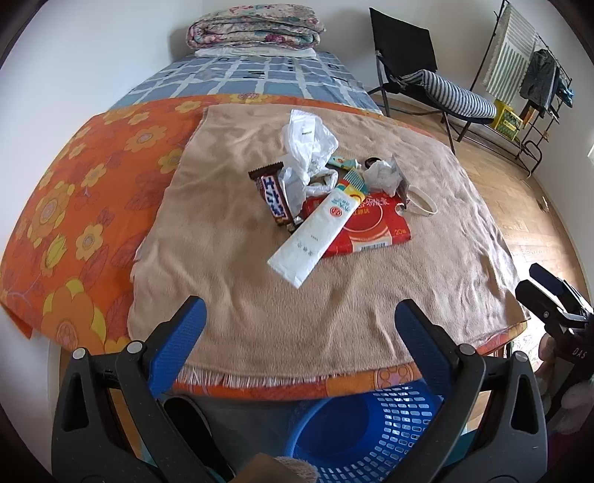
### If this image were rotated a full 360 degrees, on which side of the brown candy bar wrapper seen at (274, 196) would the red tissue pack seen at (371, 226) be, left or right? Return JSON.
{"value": "right"}

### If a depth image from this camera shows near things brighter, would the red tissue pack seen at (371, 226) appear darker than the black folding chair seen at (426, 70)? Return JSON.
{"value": "no"}

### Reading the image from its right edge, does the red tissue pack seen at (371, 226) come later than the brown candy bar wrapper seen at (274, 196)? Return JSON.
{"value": "no"}

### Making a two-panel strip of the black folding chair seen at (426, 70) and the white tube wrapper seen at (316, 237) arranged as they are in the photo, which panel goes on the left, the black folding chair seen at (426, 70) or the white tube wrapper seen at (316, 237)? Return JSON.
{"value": "the white tube wrapper"}

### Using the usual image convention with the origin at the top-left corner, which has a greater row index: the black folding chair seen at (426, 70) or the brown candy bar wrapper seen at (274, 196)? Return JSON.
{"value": "the brown candy bar wrapper"}

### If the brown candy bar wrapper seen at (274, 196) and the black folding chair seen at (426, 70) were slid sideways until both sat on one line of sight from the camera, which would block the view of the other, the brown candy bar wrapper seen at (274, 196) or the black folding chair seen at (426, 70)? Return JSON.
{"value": "the brown candy bar wrapper"}

